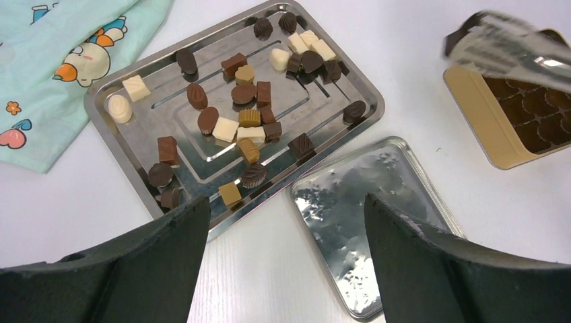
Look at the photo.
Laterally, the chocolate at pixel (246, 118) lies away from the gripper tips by 0.053 metres left.
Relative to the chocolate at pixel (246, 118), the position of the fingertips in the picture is lower.
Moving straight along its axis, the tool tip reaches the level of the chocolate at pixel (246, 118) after 0.200 metres.
